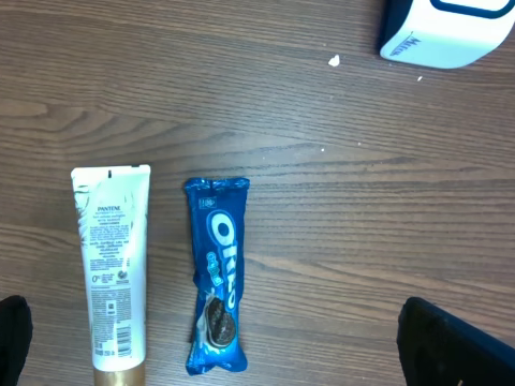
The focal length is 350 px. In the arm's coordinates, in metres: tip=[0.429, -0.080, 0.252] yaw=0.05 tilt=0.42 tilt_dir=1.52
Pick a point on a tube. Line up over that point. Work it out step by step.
Tube: at (112, 188)
Going straight down, the gripper lands at: (197, 222)
Offset right in the picture: about -0.083 m
Offset up in the picture: about 0.030 m
Picture right, in the arm's axes = (cos(yaw), sin(yaw)) = (cos(0.05), sin(0.05)) = (0.999, 0.050)
Picture up, in the arm's axes = (-sin(yaw), cos(yaw)) = (-0.050, 0.999)
Move = offset right * picture right + offset up * picture up = -0.083 * (0.999, 0.050) + 0.030 * (-0.050, 0.999) = (-0.084, 0.026) m
New position = tip + move = (0.429, -0.080) + (-0.084, 0.026) = (0.345, -0.054) m
Length of the move = sqrt((-0.084)^2 + 0.026^2) = 0.088 m
Lined up before moving (within 0.02 m)? 0.088 >= 0.02, so no
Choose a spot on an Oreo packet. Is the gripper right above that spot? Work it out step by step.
Oreo packet: at (216, 197)
Going straight down, the gripper lands at: (197, 222)
Offset right in the picture: about 0.017 m
Offset up in the picture: about 0.022 m
Picture right, in the arm's axes = (cos(yaw), sin(yaw)) = (cos(0.05), sin(0.05)) = (0.999, 0.050)
Picture up, in the arm's axes = (-sin(yaw), cos(yaw)) = (-0.050, 0.999)
Move = offset right * picture right + offset up * picture up = 0.017 * (0.999, 0.050) + 0.022 * (-0.050, 0.999) = (0.016, 0.023) m
New position = tip + move = (0.429, -0.080) + (0.016, 0.023) = (0.445, -0.057) m
Length of the move = sqrt(0.016^2 + 0.023^2) = 0.028 m
Lined up (within 0.02 m)? 0.028 >= 0.02, so no
